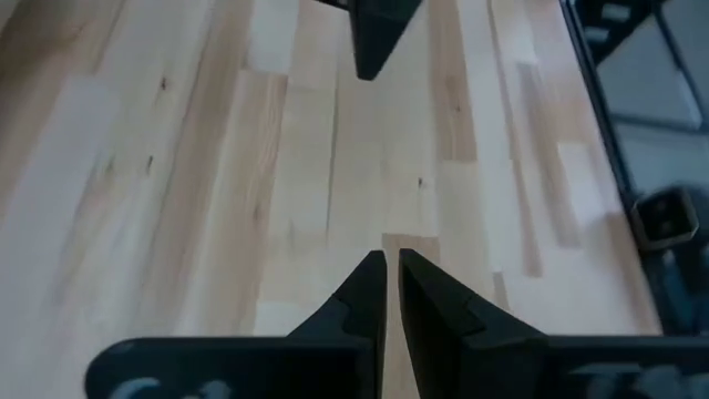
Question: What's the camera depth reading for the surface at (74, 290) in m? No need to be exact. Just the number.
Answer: 0.23

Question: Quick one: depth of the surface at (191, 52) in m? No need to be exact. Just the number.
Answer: 0.32

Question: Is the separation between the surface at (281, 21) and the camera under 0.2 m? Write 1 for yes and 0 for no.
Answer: 0

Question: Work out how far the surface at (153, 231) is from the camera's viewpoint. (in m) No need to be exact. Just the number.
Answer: 0.25

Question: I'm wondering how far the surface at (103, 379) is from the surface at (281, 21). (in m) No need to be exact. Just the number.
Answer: 0.38

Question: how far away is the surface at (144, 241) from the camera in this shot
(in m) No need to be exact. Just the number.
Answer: 0.25

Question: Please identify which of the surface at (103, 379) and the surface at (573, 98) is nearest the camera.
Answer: surface at (103, 379)

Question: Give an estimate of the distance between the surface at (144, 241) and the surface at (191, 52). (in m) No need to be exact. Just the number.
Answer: 0.18

